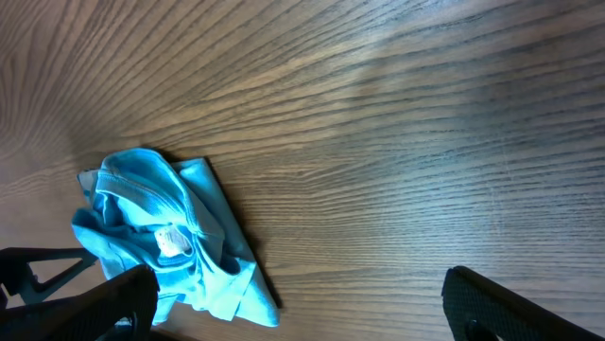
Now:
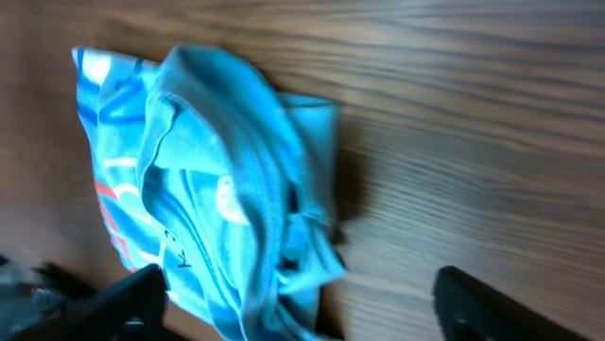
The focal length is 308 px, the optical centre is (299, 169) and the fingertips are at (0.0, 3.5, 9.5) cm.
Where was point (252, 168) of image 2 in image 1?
[165, 215]
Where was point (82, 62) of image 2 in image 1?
[79, 182]
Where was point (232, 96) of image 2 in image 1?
[146, 174]
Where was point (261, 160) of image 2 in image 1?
[169, 208]
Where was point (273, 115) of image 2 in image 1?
[171, 177]
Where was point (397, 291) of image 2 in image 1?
[312, 271]
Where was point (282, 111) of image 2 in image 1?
[174, 174]
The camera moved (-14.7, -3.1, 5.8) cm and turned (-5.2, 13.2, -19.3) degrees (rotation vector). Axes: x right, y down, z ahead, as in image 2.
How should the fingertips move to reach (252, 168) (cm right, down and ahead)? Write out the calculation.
In image 1: (165, 215)
Lens distortion: small
Corrected for the turn = (165, 215) rotated by (5.2, -13.2, 19.3) degrees = (67, 125)
Parallax in x = 67 - 252 = -185 px
Pixels from centre = 67 - 299 = -232 px
Depth = (focal length * move right - pixels from centre * move ahead) / parallax = (308 * (-14.7) - (-232) * 5.8) / (-185) = (-4527.6 - (-1345.6)) / (-185) = -3182 / (-185) = 17.2 cm
Right of the camera = (x - centre x) * depth / focal length = (252 - 299) * 17.2 / 308 = -2.6 cm
Down from the camera = (y - centre y) * depth / focal length = (168 - 169) * 17.2 / 308 = -0.1 cm
From the fingertips = (right, down, depth) - fingertips = (-2.6, -0.1, 17.2) - (0.0, 3.5, 9.5) = (-2.6, -3.6, 7.7) cm
Between the fingers? no
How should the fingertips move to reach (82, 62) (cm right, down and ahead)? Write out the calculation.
In image 1: (79, 182)
Lens distortion: small
Corrected for the turn = (79, 182) rotated by (5.2, -13.2, 19.3) degrees = (-39, 49)
Parallax in x = -39 - 82 = -121 px
Pixels from centre = -39 - 299 = -338 px
Depth = (focal length * move right - pixels from centre * move ahead) / parallax = (308 * (-14.7) - (-338) * 5.8) / (-121) = (-4527.6 - (-1960.4)) / (-121) = -2567.2 / (-121) = 21.2 cm
Right of the camera: about -15.2 cm
Down from the camera: about -7.4 cm
From the fingertips = (right, down, depth) - fingertips = (-15.2, -7.4, 21.2) - (0.0, 3.5, 9.5) = (-15.2, -10.9, 11.7) cm
Between the fingers? no
